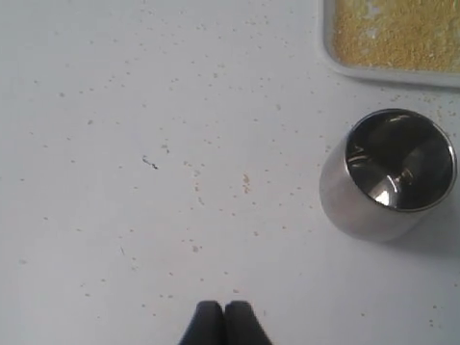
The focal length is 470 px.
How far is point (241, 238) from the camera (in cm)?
33.9
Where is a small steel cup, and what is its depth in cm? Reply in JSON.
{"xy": [389, 172], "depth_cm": 34.2}
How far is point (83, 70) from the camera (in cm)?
38.0
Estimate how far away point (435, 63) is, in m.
0.38
